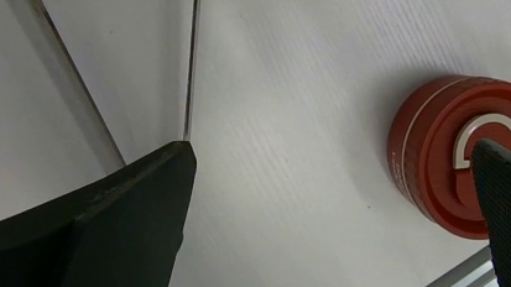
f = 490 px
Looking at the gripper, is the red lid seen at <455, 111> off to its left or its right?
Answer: right
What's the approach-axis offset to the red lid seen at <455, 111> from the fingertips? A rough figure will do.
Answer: approx. 5 inches
